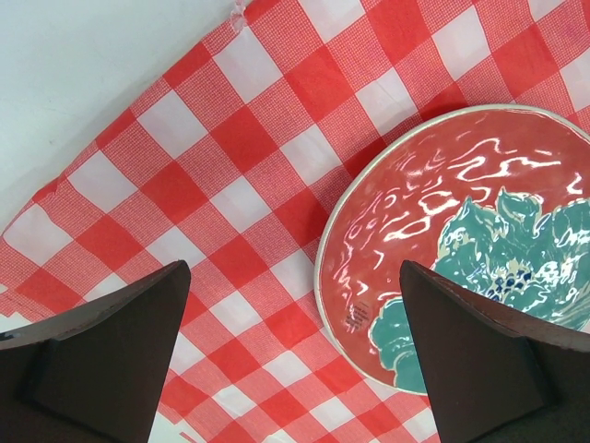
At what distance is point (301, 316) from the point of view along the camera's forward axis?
0.272 m

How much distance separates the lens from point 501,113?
0.697 ft

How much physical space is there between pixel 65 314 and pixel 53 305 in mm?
185

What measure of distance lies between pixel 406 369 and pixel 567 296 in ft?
0.436

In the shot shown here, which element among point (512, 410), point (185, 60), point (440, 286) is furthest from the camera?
point (185, 60)

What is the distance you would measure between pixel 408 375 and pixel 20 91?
32.4 cm

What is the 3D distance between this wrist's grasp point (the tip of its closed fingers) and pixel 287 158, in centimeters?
10.2

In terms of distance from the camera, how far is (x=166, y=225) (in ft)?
0.789

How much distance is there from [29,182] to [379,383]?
29.8 centimetres

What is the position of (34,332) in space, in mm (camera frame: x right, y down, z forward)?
(-56, 23, 77)

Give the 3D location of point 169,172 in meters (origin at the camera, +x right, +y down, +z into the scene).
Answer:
(-0.081, -0.035, 0.228)

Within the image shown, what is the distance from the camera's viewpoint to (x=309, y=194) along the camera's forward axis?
241mm

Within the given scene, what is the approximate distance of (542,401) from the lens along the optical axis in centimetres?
6.3

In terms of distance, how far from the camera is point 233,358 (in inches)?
11.20

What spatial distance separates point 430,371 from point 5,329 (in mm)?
274

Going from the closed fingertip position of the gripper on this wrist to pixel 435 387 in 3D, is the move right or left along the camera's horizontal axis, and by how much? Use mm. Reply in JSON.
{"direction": "right", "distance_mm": 45}

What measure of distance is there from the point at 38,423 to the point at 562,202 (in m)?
0.298

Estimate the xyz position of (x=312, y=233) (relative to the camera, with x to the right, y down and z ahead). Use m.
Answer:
(0.010, 0.004, 0.250)

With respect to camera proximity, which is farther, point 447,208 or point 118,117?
point 447,208

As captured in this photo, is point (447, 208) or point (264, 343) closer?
point (447, 208)

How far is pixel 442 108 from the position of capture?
8.85 inches

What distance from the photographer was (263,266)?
0.258 m

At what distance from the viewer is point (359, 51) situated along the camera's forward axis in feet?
0.674

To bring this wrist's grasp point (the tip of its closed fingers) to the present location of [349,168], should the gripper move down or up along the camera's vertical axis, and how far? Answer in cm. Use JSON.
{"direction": "up", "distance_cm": 5.5}

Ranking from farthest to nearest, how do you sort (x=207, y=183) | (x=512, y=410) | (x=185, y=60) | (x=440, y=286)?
(x=207, y=183)
(x=185, y=60)
(x=440, y=286)
(x=512, y=410)

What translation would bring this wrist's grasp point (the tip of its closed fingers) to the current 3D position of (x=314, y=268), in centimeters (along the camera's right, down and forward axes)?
(1.3, 1.0, 8.8)

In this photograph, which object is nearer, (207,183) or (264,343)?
(207,183)
